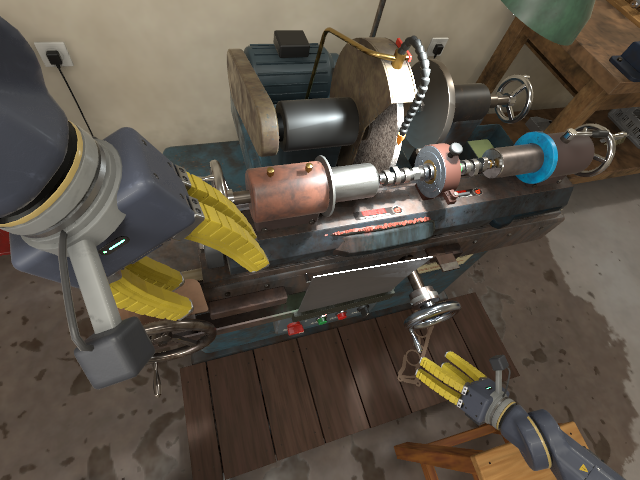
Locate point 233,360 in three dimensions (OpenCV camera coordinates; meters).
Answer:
(-0.312, 0.434, 1.325)

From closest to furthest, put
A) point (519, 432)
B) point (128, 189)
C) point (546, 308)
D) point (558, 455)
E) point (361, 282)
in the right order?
1. point (128, 189)
2. point (558, 455)
3. point (519, 432)
4. point (361, 282)
5. point (546, 308)

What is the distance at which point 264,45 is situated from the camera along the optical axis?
0.972 metres

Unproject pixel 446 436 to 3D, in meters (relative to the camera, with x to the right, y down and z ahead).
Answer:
(0.478, 0.742, 1.389)

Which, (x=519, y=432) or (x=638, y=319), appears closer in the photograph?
(x=519, y=432)

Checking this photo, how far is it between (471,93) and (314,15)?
2.532ft

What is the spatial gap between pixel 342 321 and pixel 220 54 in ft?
3.720

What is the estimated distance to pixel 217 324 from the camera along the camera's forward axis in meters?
0.880

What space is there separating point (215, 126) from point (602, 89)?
1.519 meters

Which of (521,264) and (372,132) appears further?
(521,264)

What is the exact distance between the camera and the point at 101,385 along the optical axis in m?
0.175

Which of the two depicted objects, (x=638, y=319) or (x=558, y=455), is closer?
(x=558, y=455)

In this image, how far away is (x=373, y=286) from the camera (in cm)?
87.3

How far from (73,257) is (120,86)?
1.456 metres

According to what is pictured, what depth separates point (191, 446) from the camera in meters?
1.169

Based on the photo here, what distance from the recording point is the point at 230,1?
1.237 m

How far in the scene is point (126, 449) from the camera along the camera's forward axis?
120.2cm

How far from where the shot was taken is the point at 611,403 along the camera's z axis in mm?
1570

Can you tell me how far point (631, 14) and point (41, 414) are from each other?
2669 mm

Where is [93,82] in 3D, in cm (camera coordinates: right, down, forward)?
(-82.0, -57.0, 133.1)

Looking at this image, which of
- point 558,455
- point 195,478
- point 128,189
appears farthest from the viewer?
point 195,478

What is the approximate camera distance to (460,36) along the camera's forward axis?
5.377 ft

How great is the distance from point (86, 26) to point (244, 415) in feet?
4.481
